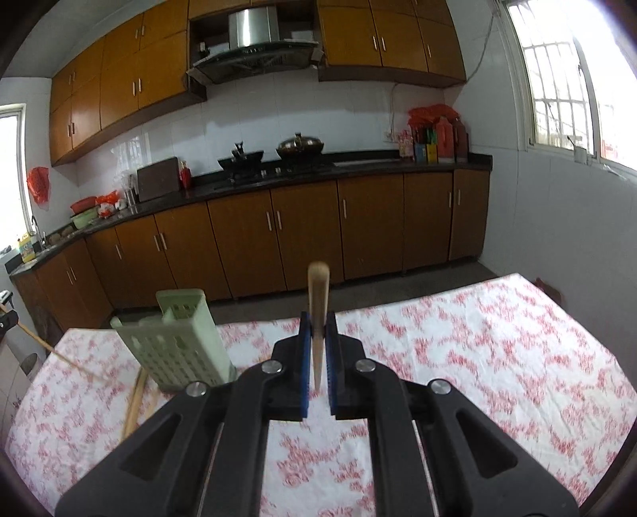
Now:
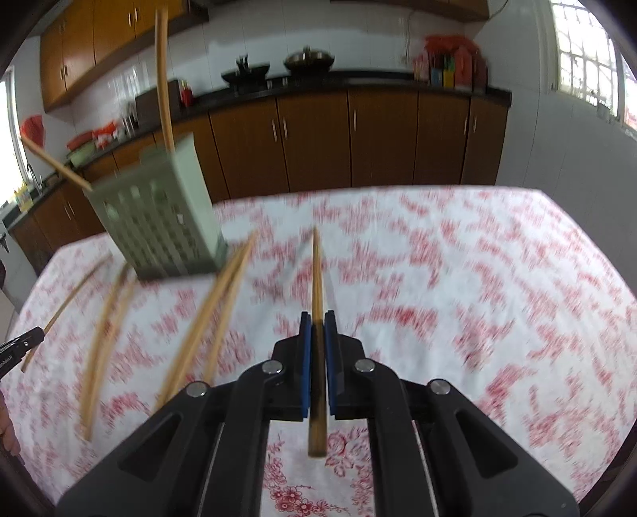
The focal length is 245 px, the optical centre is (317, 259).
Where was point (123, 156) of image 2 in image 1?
[125, 232]
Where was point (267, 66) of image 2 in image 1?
[261, 152]
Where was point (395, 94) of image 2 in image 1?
[382, 179]
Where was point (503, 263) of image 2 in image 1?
[469, 371]
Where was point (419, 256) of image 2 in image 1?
hidden
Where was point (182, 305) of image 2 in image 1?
hidden
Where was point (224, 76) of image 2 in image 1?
[220, 161]
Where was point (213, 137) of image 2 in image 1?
[211, 224]
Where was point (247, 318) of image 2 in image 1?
hidden
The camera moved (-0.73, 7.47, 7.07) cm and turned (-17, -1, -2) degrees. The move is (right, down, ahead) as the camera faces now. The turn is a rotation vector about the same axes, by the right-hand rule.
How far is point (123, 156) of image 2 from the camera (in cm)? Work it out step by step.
In image 1: (125, 232)
Lens distortion: too large to triangulate
Depth ~ 108.3 cm
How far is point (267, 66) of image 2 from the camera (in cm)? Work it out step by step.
In image 1: (261, 152)
Lens distortion: too large to triangulate
Depth ~ 109.9 cm
